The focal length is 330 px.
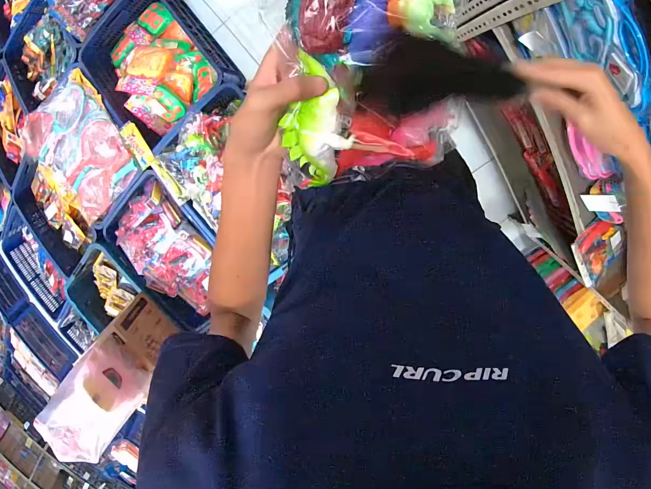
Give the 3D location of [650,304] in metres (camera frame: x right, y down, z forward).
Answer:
(0.345, 0.066, 0.219)

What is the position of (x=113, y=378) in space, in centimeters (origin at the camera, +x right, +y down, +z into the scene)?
(-69.6, 42.0, 84.1)

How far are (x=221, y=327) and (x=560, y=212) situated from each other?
1.251m

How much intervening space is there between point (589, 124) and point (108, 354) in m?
1.285

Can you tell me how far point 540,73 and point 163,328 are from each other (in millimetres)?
1354

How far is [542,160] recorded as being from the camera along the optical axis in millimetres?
929

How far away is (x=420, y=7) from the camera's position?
0.190m

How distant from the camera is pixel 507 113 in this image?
0.929 m

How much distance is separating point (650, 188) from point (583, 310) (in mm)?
904

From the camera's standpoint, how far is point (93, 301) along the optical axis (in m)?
1.428

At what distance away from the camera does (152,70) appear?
920 millimetres

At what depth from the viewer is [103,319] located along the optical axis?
1.481 meters

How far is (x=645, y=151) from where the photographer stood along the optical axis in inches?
7.23

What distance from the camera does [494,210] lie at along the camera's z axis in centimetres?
146.4

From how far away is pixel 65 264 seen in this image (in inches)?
57.23

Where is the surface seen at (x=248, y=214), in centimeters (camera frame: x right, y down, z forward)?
(-7.6, -2.9, 31.9)
